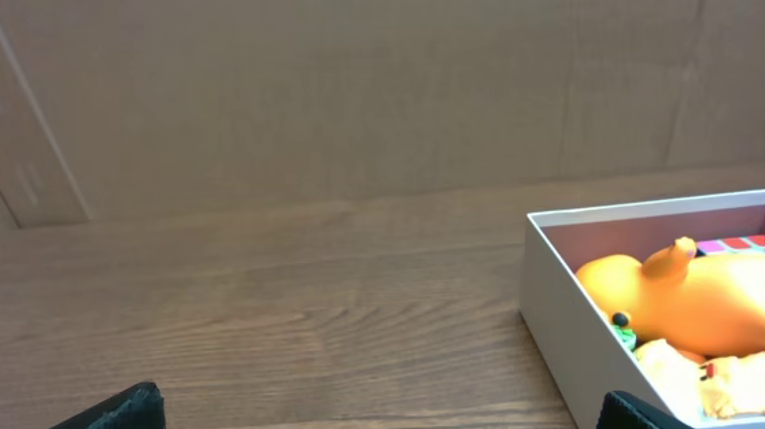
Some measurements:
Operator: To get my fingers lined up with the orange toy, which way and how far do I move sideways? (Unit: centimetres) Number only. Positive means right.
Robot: 19.2
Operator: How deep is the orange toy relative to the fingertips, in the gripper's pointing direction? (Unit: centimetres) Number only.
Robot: 15.3
